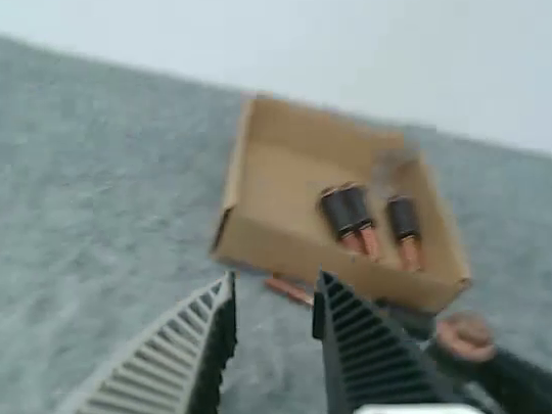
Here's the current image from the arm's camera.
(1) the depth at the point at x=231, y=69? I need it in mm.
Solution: 497 mm
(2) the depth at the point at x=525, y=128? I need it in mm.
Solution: 598 mm
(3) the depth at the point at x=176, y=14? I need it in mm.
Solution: 452 mm
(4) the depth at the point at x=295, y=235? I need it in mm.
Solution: 264 mm
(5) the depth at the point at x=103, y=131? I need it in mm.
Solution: 341 mm
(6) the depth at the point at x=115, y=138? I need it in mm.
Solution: 339 mm
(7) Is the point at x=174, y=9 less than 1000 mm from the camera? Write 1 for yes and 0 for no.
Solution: 1
